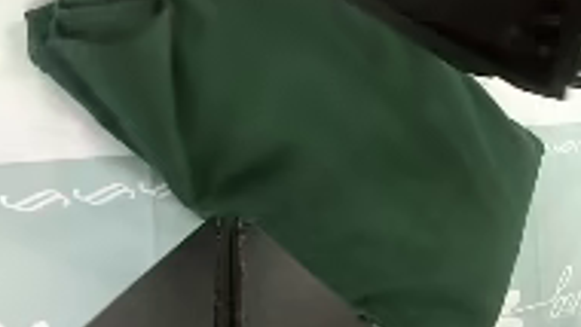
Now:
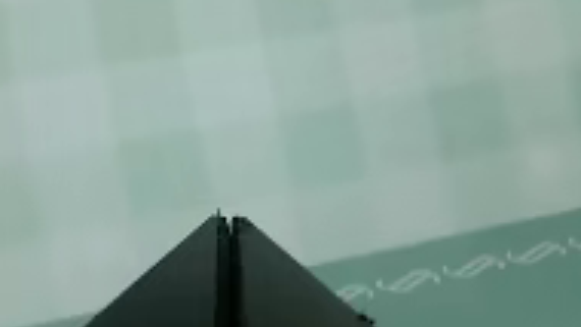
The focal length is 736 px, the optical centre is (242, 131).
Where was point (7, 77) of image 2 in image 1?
out of view
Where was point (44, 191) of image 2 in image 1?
out of view
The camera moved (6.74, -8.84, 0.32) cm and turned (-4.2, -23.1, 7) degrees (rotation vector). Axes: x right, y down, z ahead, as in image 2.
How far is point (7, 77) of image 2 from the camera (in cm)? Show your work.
Match in image 1: out of view, so can't triangulate
Depth ~ 33.8 cm
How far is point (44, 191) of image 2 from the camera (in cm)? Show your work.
Match in image 1: out of view, so can't triangulate
Depth ~ 33.8 cm
